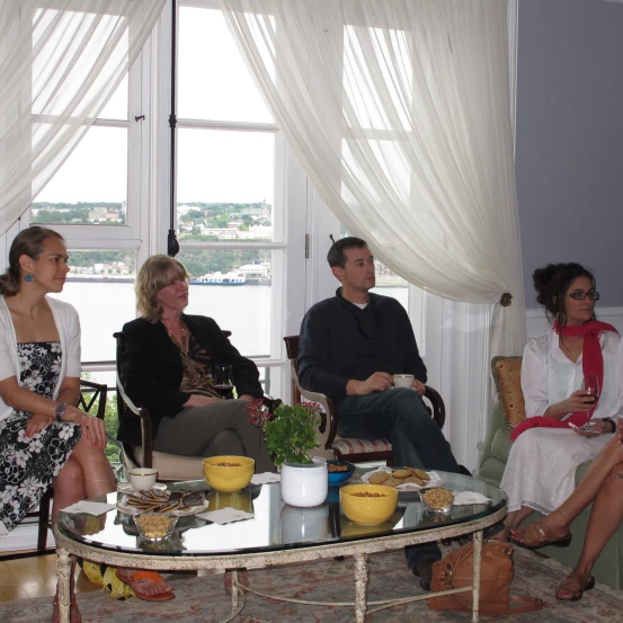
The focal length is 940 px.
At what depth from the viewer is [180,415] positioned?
3.89m

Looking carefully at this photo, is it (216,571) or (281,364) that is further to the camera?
(281,364)

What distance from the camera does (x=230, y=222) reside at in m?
4.56

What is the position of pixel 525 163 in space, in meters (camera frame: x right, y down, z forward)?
(1.12, -0.77, 4.93)

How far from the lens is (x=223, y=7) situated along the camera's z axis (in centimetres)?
425

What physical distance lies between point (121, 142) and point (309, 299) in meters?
1.17

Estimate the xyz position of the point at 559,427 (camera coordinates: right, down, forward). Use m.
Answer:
(1.03, 0.48, 3.90)

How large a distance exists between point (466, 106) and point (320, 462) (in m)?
2.39

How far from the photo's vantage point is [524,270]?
496 centimetres

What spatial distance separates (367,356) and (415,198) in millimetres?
854

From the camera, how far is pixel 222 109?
177 inches

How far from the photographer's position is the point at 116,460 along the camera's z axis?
15.0ft

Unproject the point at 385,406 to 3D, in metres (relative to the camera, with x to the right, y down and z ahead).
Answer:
(0.32, 0.40, 4.01)

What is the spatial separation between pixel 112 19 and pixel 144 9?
155 mm

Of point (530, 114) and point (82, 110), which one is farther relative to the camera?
point (530, 114)

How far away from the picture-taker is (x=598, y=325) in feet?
13.3

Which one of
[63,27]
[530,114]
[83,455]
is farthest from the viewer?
[530,114]

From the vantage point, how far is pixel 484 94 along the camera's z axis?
4714mm

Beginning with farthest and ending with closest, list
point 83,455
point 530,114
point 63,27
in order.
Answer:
point 530,114 > point 63,27 > point 83,455

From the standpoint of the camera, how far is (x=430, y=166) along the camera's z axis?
459cm

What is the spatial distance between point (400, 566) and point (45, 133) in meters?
2.31

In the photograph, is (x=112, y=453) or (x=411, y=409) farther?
(x=112, y=453)

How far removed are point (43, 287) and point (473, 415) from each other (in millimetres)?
2380
